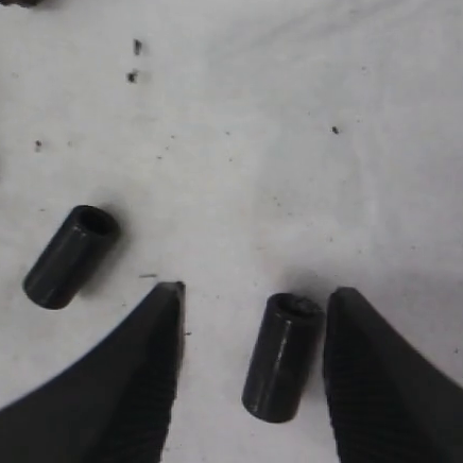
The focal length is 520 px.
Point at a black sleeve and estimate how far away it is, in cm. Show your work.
Pixel: (281, 359)
Edge pixels: (264, 421), (299, 296)
Apparent size = sqrt((299 - 264)^2 + (421 - 296)^2) = 130 px
True size ≈ 3.8 cm
Depth = focal length * true size / apparent size = 520 * 3.8 / 130 = 15.2 cm
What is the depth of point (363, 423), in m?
0.091
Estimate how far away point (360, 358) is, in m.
0.095
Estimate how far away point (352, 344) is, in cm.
10.1
